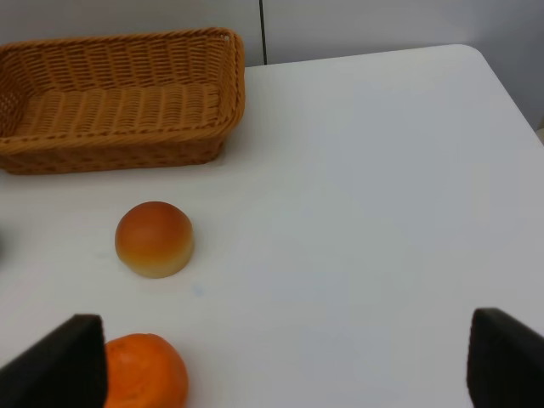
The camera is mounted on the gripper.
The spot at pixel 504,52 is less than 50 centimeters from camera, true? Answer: no
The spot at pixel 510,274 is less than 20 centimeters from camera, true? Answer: no
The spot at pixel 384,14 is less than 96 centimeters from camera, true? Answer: yes
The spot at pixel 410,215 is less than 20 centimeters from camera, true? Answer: no
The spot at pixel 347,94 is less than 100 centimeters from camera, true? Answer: yes
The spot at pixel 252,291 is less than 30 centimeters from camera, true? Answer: no
